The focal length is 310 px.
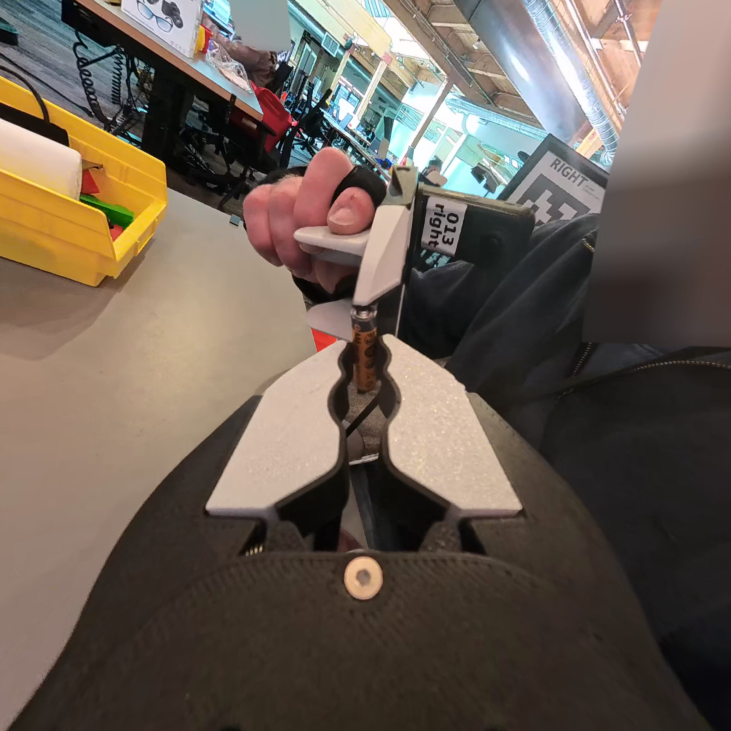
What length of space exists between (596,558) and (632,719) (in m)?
0.022

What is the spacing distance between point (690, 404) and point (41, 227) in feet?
1.930

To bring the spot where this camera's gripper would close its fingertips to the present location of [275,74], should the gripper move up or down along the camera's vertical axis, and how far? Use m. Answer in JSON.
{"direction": "up", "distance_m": 2.254}

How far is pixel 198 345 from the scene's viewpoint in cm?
38.5

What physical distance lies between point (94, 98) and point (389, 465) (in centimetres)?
245.6

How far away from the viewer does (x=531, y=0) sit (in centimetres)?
295.7

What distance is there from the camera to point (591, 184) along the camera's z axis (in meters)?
0.725

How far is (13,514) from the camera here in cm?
20.2

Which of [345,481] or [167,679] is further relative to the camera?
[345,481]

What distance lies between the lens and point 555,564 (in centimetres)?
5.4

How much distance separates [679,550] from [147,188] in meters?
0.707

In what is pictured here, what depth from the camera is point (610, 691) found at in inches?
1.52

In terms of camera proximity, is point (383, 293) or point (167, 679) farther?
point (383, 293)

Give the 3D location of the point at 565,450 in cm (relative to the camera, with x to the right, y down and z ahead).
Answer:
(17.9, 7.6, 27.4)

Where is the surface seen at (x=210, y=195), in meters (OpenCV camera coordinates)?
(-1.186, -1.299, 2.344)

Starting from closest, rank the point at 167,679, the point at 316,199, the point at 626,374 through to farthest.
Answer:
the point at 167,679, the point at 316,199, the point at 626,374

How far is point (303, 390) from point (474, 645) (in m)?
0.070

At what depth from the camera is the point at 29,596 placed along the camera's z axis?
183 millimetres

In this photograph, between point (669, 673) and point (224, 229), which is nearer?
point (669, 673)

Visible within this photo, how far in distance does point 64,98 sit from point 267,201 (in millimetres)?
3300

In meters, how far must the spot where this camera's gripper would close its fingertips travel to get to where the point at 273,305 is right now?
0.435

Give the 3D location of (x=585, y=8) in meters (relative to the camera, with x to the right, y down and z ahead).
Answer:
(2.336, -3.793, 3.259)

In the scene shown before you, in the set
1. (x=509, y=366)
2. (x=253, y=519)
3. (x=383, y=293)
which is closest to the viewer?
(x=253, y=519)

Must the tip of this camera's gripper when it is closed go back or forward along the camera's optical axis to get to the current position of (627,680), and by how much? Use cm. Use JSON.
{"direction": "back", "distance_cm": 10.3}

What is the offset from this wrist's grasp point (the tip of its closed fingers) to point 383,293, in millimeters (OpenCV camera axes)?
(7, -19, -17)

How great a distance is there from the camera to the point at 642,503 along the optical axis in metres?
0.226

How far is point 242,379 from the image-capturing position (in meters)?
0.386
